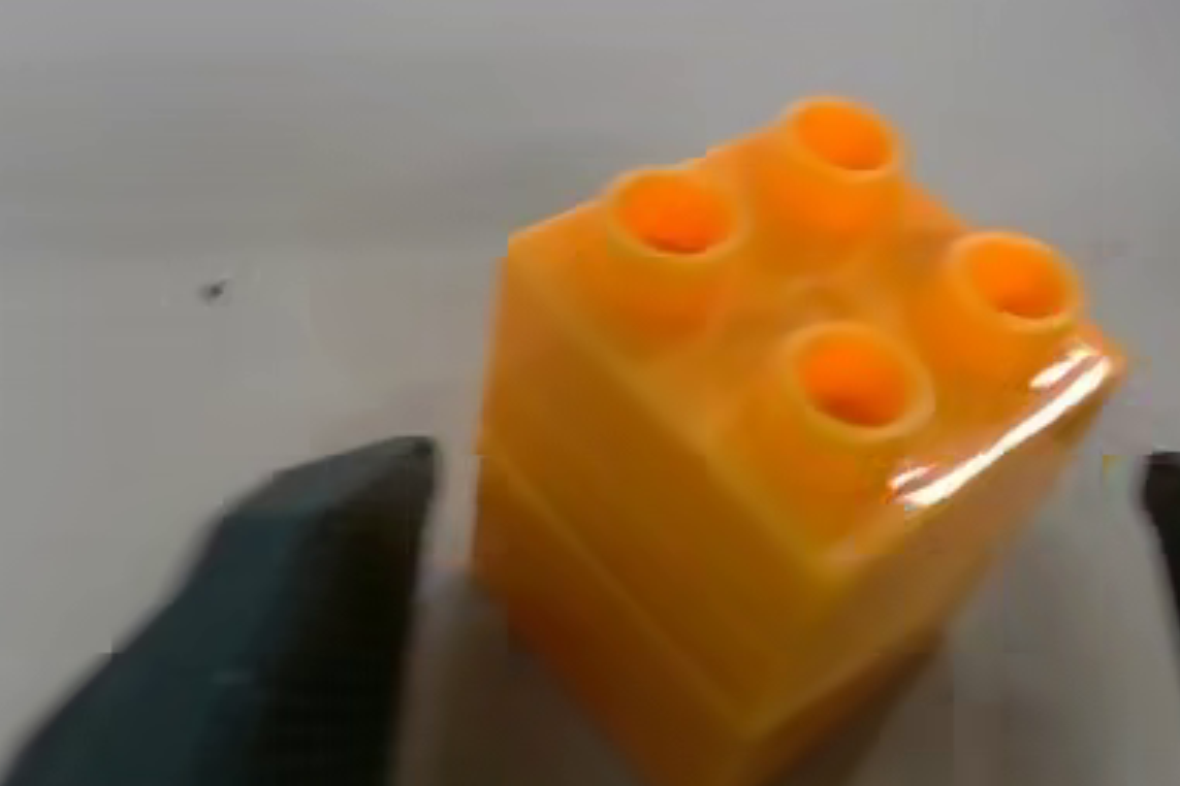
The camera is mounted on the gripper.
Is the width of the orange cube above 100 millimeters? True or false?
False.
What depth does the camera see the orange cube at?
72 millimeters.
